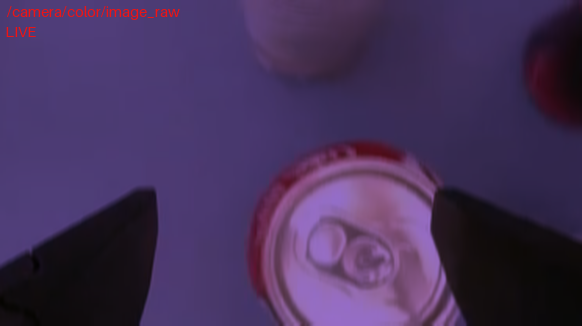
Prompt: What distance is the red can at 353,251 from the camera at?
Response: 13.3 cm.

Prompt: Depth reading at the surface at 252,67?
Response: 25.7 cm.

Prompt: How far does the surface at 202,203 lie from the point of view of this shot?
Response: 25.3 cm.

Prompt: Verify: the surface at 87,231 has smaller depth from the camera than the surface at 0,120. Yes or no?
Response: Yes.

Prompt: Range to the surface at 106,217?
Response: 8.8 cm.

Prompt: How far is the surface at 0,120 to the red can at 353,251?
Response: 20.8 cm.

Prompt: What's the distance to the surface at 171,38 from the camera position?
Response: 25.6 cm.

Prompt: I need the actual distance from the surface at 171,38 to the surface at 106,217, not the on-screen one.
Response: 18.6 cm.

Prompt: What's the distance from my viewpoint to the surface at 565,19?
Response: 22.8 cm.

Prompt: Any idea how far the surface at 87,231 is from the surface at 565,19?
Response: 22.5 cm.

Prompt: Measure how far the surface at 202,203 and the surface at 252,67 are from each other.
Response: 7.4 cm.

